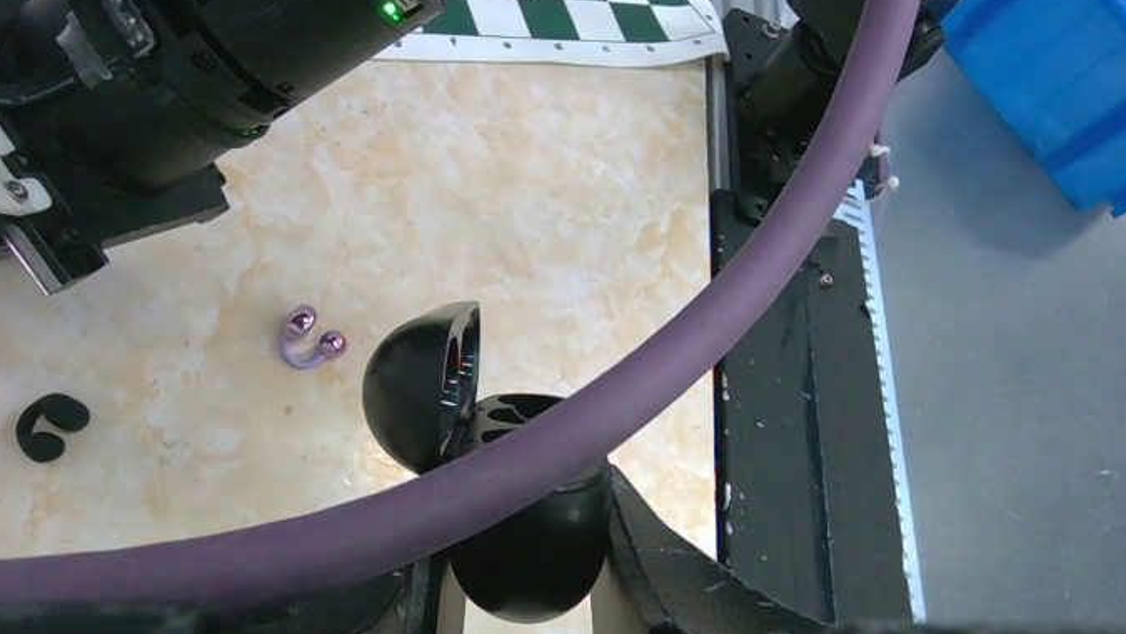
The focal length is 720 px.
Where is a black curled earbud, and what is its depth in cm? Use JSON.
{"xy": [59, 409], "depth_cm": 27.9}
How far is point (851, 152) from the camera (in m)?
0.09
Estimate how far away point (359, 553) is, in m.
0.08
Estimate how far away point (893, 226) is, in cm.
52.5
